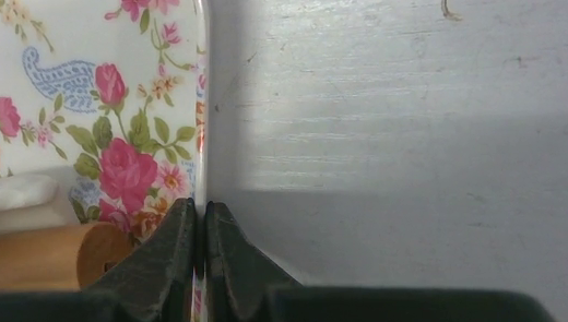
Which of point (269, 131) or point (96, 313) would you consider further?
point (269, 131)

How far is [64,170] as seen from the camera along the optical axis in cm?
16.5

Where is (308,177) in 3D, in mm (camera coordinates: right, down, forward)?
(6, 5, 135)

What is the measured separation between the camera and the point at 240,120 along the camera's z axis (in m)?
0.137

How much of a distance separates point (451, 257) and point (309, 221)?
3.7 cm

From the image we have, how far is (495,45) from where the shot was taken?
4.34 inches

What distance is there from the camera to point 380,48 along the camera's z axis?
0.388 feet

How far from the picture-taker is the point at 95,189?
6.42 inches

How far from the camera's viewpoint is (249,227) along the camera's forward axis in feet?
0.483

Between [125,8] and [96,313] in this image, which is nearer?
[96,313]

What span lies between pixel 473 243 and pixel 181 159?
8.4 centimetres

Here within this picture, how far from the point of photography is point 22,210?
15.9cm

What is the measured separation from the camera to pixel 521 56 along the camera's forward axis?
109 mm

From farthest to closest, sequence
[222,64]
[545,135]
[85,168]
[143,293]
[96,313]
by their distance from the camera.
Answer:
[85,168], [222,64], [545,135], [143,293], [96,313]

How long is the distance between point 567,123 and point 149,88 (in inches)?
4.23

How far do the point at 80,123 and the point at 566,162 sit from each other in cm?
13.9

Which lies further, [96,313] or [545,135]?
[545,135]

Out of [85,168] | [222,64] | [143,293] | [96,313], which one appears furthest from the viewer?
[85,168]

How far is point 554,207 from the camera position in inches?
4.61

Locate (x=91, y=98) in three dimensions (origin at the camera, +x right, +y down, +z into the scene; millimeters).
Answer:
(-65, -21, 151)

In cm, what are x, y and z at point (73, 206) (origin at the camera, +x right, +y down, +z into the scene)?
(-8.0, 1.8, 17.0)

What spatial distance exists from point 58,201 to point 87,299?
143 mm
